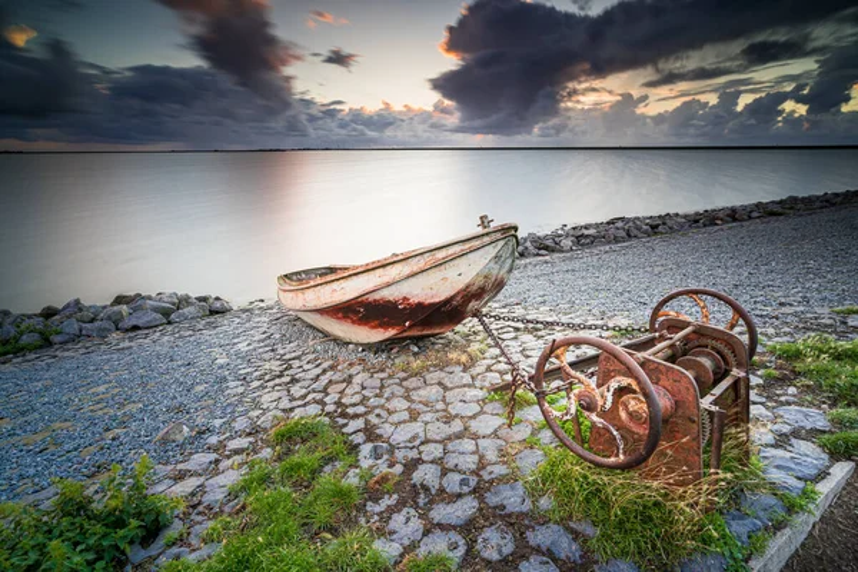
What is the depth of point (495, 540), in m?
2.830
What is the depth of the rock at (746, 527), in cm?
271.7
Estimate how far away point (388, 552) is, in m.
2.836
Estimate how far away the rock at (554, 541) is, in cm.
277.0
